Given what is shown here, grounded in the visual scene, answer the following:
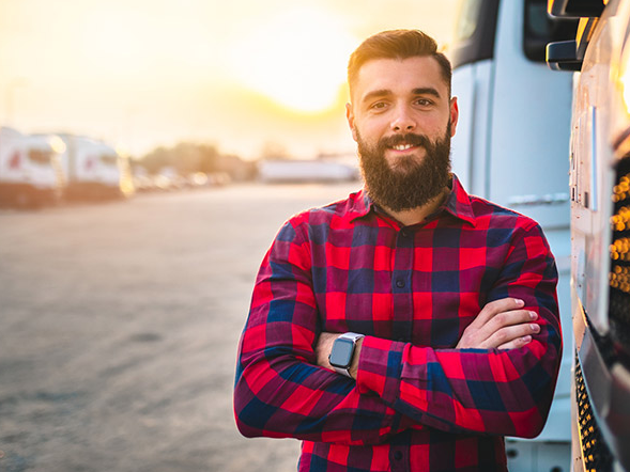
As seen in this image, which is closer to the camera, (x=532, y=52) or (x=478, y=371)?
(x=478, y=371)

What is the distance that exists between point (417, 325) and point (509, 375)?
1.06 feet

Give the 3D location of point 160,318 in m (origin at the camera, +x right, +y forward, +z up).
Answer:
(-1.65, 6.81, -0.90)

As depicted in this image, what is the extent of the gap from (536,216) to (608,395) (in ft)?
5.17

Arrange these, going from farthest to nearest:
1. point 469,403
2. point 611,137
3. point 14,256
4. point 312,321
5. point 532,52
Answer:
point 14,256 > point 532,52 > point 312,321 > point 469,403 > point 611,137

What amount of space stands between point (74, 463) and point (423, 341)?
2.57 meters

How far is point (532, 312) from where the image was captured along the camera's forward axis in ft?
5.06

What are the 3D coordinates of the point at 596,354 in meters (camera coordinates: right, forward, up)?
(0.55, 1.14, -0.23)

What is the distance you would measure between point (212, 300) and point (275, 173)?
73.3m

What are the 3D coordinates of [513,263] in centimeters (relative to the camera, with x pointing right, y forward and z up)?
(57, 169, -8)

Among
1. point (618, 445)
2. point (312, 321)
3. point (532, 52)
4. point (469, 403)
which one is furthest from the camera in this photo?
point (532, 52)

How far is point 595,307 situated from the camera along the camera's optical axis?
118cm

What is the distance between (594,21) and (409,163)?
0.62 meters

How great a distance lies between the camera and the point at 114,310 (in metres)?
7.28

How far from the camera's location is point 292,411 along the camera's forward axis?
1.57 m

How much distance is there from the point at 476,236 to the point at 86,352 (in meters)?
4.70

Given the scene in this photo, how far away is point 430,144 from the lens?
1.81 metres

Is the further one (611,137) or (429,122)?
(429,122)

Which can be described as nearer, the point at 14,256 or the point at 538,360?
the point at 538,360

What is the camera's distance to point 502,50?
2.56 meters

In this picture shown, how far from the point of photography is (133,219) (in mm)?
20537

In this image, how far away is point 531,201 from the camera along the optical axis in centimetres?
244

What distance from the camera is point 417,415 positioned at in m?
1.48
